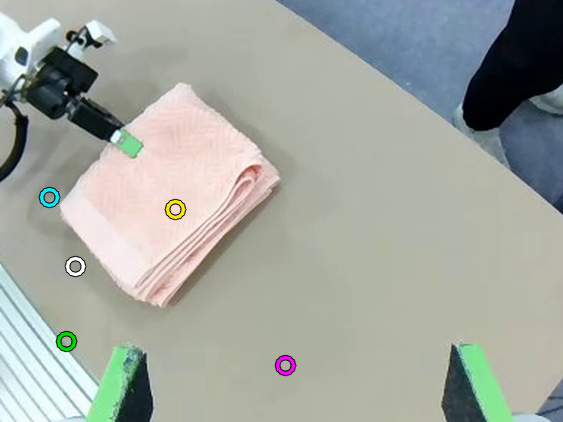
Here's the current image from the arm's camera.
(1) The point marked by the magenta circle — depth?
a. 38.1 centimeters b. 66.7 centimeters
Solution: b.
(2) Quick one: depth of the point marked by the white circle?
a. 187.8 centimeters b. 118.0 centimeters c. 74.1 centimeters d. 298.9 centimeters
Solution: c.
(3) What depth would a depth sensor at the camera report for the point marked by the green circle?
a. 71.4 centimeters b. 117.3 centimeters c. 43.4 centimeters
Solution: a.
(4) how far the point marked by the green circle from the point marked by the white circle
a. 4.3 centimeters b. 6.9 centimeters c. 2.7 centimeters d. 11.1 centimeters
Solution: d.
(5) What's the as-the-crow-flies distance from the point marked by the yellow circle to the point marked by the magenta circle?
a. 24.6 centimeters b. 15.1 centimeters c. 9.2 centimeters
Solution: a.
